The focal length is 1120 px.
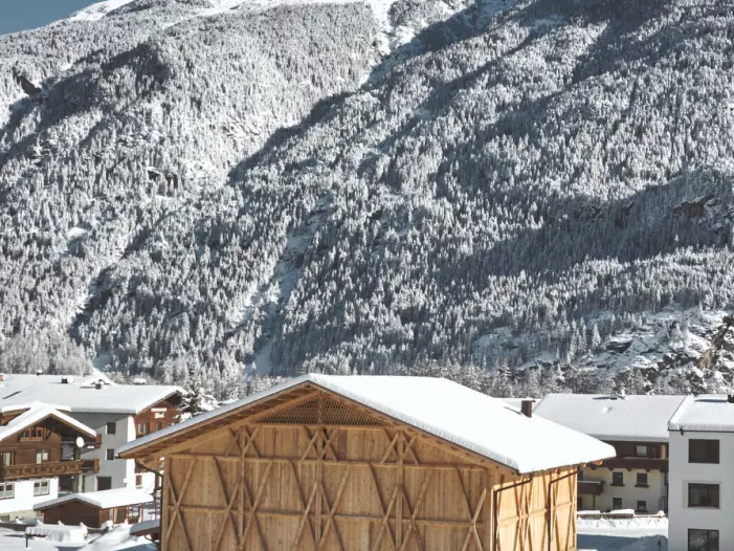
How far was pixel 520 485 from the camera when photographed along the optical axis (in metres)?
29.3

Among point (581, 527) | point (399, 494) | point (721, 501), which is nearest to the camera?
point (399, 494)

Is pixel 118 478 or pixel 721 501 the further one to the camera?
pixel 118 478

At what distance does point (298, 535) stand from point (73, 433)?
154ft

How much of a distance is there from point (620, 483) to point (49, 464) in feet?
114

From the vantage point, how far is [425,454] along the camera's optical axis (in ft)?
92.5

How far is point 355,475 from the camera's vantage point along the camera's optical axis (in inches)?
1137

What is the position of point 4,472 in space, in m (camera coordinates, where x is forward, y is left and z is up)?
(66.93, 20.75, -11.45)

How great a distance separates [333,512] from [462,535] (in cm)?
350

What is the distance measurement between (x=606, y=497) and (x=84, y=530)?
31.1 meters

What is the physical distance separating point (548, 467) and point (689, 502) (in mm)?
21928

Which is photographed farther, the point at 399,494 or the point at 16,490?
the point at 16,490

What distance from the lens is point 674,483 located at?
48.1 metres

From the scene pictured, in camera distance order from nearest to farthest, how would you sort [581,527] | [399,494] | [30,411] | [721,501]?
[399,494]
[721,501]
[581,527]
[30,411]

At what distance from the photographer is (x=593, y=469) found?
68156mm

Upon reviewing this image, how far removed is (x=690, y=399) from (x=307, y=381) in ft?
105

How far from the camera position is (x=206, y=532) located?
99.6 feet

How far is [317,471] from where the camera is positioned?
2928 centimetres

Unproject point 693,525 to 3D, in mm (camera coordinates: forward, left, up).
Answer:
(47687, -14315, -10976)

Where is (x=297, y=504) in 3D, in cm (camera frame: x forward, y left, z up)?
(2938, 177, -597)

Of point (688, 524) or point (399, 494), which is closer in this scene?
point (399, 494)

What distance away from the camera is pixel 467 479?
27747 mm

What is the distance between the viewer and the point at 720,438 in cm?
4784
